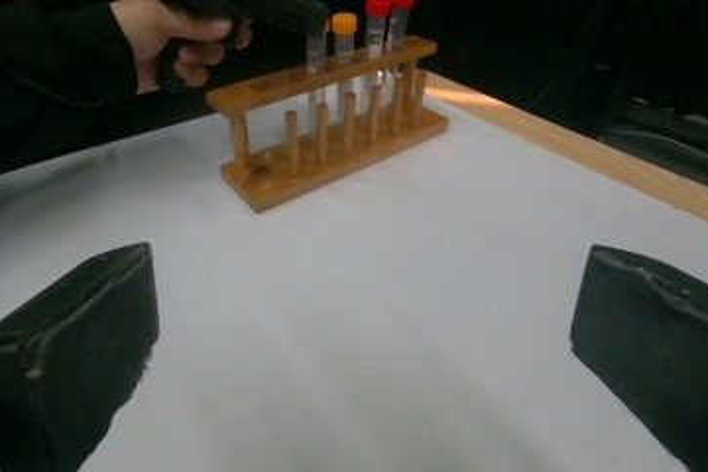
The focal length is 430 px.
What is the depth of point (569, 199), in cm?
37.2
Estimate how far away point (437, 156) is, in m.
0.429
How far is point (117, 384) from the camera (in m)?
0.072
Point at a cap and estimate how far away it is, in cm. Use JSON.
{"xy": [345, 20], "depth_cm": 36.0}
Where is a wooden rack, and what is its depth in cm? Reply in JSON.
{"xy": [272, 174], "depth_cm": 38.3}
